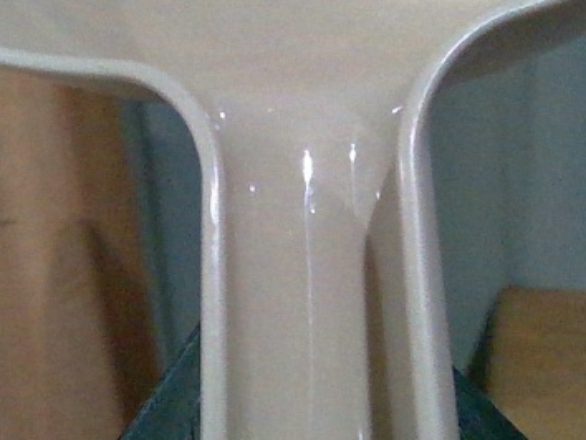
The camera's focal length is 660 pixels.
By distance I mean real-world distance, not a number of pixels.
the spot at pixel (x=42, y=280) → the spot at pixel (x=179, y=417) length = 428 millimeters
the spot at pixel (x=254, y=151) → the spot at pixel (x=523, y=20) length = 40 millimeters
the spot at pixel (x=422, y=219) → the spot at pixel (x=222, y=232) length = 25 millimeters
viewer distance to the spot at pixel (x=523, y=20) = 85 millimeters
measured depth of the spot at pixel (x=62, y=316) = 475 millimeters
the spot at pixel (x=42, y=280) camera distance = 469 millimeters
